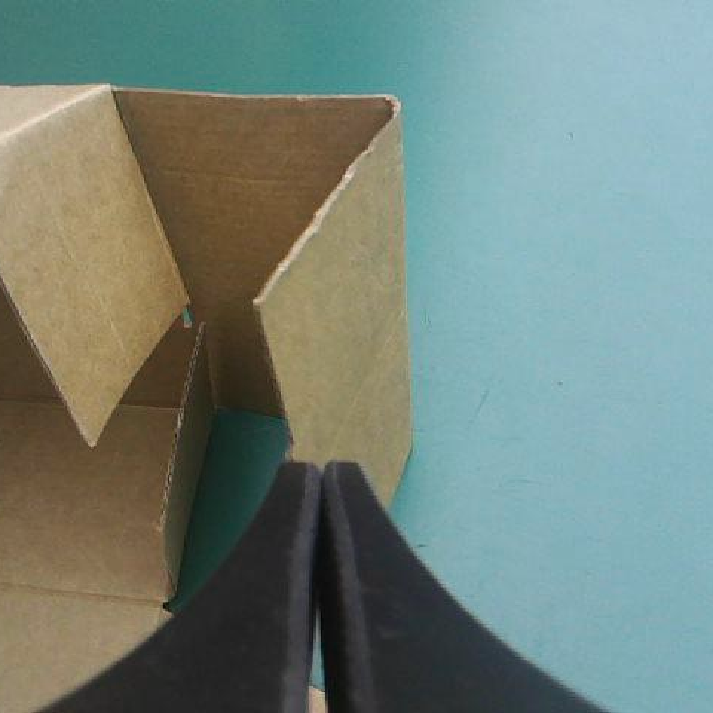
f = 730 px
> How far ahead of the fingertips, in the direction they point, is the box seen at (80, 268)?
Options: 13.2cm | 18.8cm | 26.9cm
13.2cm
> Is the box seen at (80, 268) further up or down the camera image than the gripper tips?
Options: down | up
up
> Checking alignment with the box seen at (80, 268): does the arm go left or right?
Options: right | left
left
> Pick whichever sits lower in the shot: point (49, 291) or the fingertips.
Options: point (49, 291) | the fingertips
the fingertips
